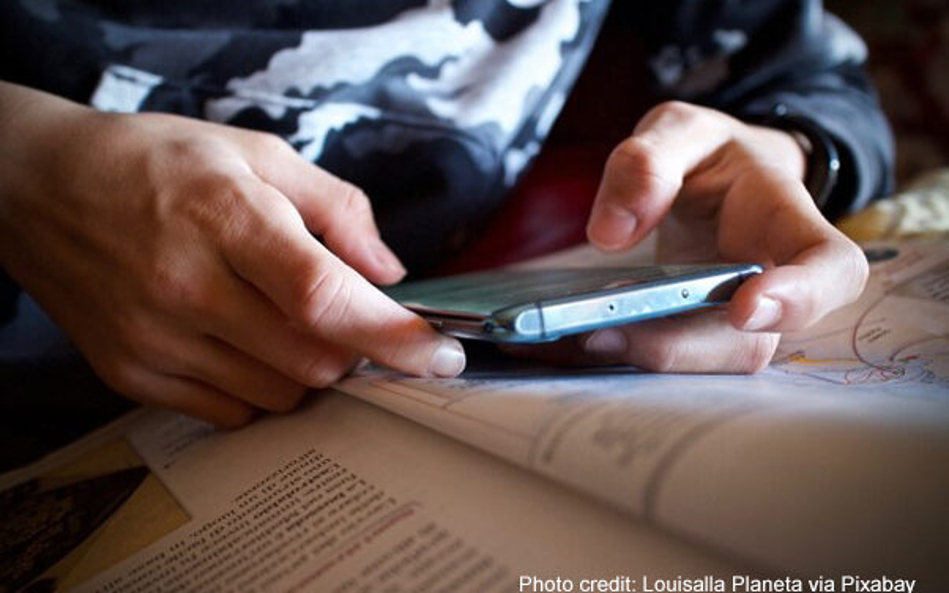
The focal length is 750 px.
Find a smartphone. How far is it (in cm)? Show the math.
Position in the image: (565, 298)
Opposite edges: (394, 298), (760, 270)
Size in pixels = √((760 − 394)² + (298 − 270)²) = 367 px
Physical size ≈ 10.8 cm
Distance from the camera = focal length × physical size / size in pixels = 750 × 10.8 / 367 = 22.1 cm
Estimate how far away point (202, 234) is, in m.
0.272
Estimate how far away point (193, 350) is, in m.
0.292
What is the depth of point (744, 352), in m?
0.259
